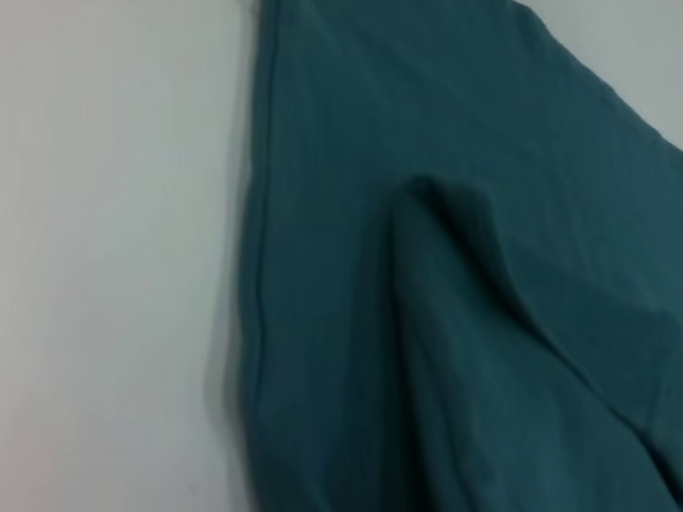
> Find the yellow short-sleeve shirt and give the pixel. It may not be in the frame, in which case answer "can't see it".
can't see it
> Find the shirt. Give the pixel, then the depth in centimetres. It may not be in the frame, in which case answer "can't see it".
[493, 401], 28.3cm
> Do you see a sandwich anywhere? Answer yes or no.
no
